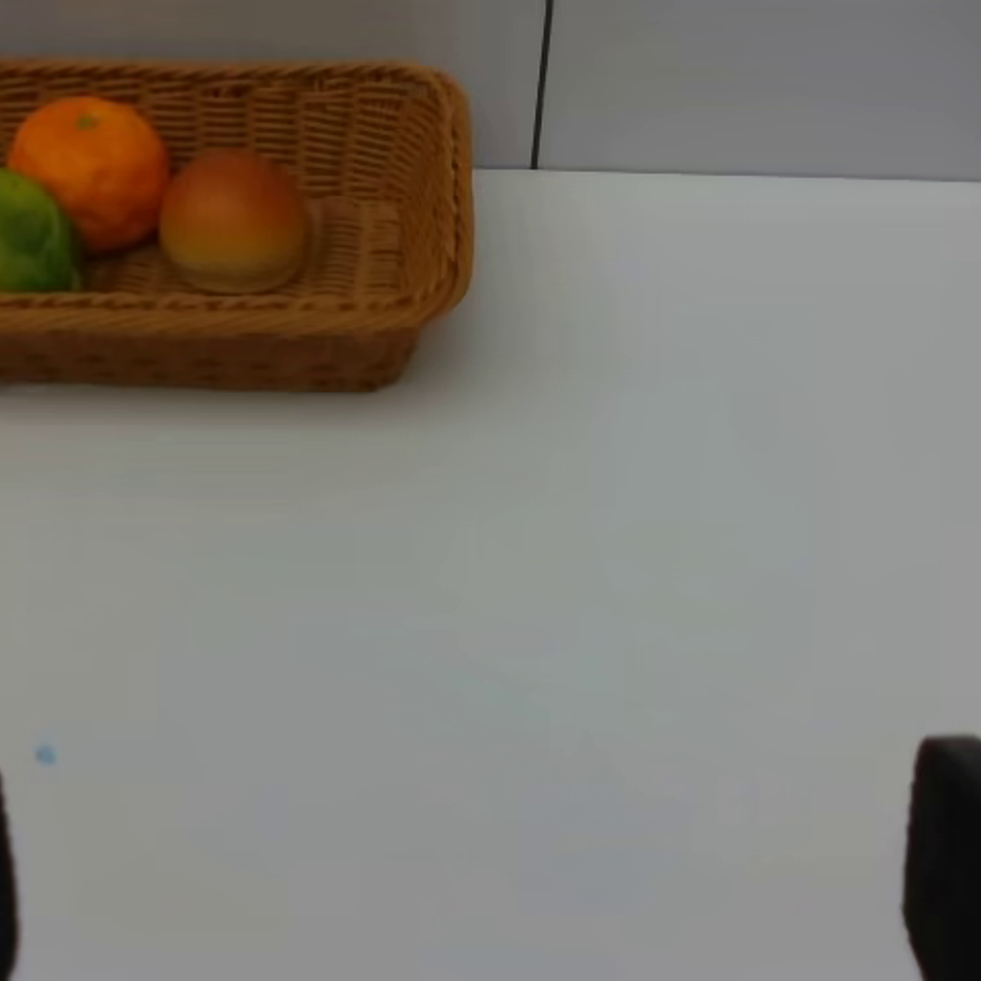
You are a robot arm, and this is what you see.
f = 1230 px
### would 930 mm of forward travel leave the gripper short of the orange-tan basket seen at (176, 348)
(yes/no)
no

